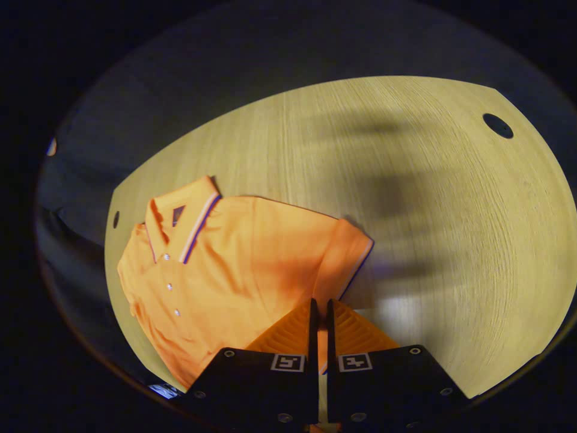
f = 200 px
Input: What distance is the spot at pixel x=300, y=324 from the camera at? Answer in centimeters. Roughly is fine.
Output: 10 centimeters
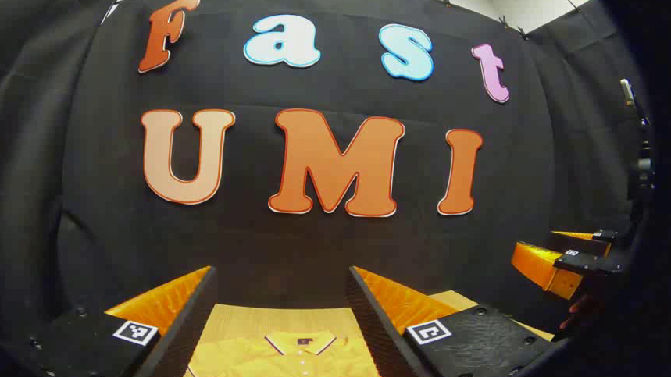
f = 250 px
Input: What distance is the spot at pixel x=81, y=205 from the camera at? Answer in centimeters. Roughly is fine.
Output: 51 centimeters
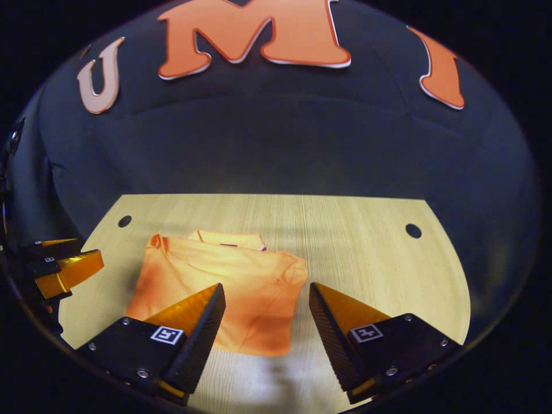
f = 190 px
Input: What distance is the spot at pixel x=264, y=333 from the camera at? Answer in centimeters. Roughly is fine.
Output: 22 centimeters
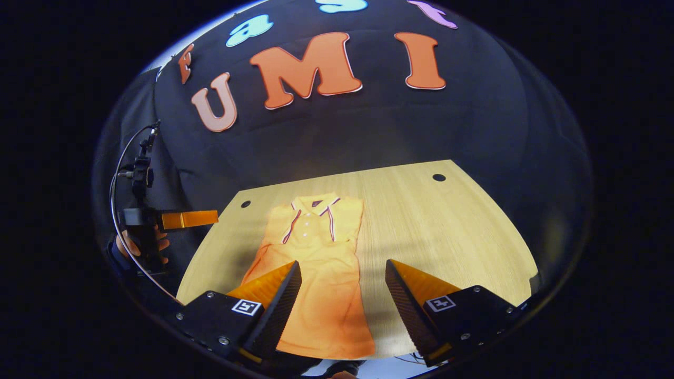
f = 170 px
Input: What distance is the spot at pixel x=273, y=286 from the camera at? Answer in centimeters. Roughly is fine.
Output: 10 centimeters
